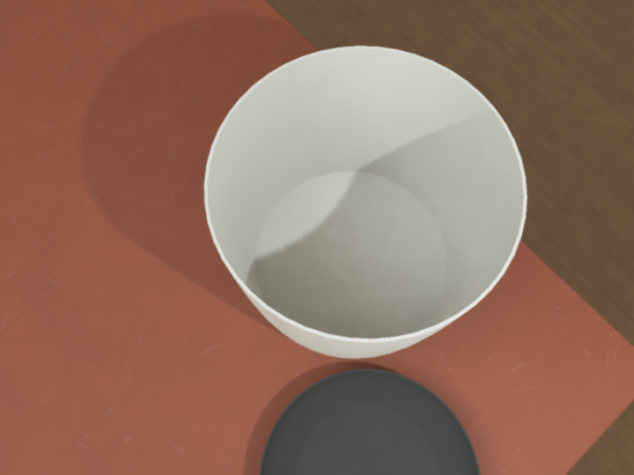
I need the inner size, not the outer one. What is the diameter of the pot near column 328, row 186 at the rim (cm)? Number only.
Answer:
25
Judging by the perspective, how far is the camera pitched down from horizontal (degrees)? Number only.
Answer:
72
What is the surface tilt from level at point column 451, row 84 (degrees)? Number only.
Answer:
90
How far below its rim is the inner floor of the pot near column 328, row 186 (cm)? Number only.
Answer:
23
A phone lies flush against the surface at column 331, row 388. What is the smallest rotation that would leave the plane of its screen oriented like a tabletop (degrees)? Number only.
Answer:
37
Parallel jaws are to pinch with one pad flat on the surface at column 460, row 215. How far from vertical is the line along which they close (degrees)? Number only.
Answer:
86
